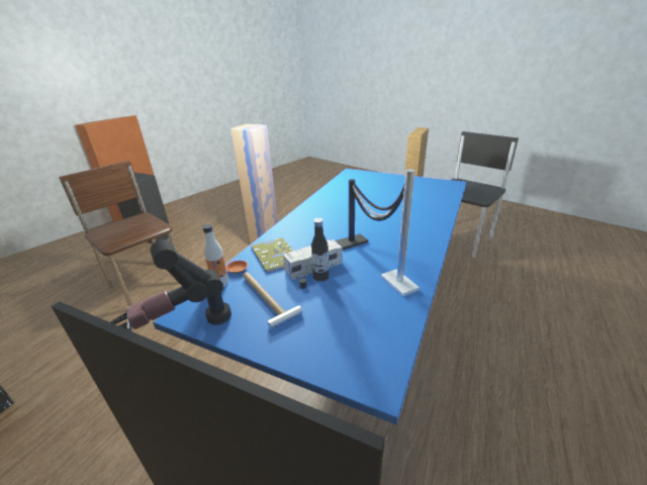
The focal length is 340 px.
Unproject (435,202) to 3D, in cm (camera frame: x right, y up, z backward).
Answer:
(58.8, 21.0, -176.7)

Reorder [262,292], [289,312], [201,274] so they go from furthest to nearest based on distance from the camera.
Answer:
[262,292] → [289,312] → [201,274]

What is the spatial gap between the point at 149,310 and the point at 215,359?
1.085 metres

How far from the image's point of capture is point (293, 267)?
119.6cm

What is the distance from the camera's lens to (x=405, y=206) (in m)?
1.017

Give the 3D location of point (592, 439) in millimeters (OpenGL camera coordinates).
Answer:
(1141, -833, -1421)

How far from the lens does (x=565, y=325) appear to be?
6.515 ft

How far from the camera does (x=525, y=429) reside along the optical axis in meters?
1.465

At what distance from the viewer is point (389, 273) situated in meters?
1.208

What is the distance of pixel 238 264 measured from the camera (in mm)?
1309

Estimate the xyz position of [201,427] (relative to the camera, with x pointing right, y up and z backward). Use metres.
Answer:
(-0.269, -0.409, -0.741)

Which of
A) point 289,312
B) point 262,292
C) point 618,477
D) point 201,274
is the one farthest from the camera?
point 618,477

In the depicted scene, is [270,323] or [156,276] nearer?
[270,323]

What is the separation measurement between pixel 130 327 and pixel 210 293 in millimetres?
214

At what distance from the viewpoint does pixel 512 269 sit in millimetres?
2495

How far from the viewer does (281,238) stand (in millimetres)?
1459

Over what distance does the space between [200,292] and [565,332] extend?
2044mm

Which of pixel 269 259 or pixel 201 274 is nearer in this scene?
pixel 201 274

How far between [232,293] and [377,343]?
20.81 inches

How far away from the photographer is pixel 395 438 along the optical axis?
145.5cm

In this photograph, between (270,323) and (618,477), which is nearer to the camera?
(270,323)

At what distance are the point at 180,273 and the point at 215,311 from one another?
0.184 metres

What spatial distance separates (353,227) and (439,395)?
94.3 cm
